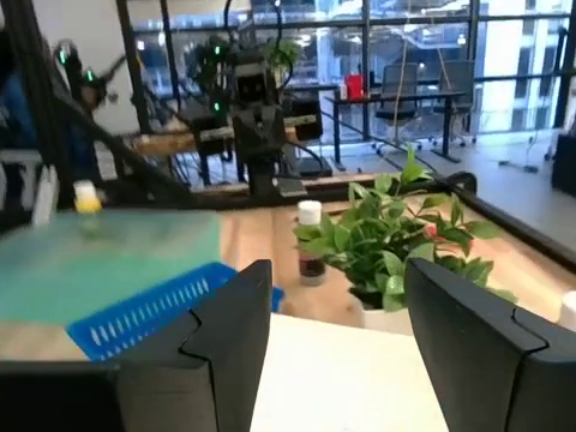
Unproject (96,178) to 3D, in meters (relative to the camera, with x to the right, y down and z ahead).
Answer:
(-0.371, -0.074, 0.781)

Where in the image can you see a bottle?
[311, 267]

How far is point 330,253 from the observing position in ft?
0.98

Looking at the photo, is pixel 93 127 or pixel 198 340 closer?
pixel 198 340

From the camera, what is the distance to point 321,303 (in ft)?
1.43

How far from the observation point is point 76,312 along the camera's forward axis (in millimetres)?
452

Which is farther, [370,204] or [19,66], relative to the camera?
[19,66]

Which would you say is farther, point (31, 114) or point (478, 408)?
point (31, 114)

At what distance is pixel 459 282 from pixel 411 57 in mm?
4624

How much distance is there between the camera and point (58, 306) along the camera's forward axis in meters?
0.47

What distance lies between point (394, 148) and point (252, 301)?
469.8cm

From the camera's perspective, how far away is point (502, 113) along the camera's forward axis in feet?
14.17

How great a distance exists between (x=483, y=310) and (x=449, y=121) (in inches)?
190.44

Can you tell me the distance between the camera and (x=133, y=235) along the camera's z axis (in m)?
0.60

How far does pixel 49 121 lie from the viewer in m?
0.68

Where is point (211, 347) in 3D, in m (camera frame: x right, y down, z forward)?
(-0.012, 0.021, 0.063)

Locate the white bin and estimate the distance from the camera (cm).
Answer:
(336,384), 24.0 cm

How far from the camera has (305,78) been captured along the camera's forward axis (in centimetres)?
420.7

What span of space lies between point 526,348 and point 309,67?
14.495ft
